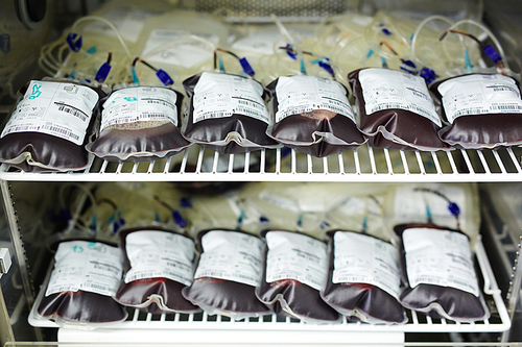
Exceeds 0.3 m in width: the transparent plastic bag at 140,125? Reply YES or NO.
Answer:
NO
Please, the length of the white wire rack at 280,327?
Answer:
Physically, the white wire rack at 280,327 is about 0.707 m in length.
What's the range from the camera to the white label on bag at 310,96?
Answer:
As far as I can tell, the white label on bag at 310,96 is 1.035 m from the camera.
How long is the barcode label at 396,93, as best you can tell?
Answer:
The true length of the barcode label at 396,93, not its pixel size, is 0.112 m.
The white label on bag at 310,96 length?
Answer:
The longest measurement of the white label on bag at 310,96 is around 0.100 m.
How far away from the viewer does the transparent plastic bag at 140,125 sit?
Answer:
The depth at the transparent plastic bag at 140,125 is 1.009 m.
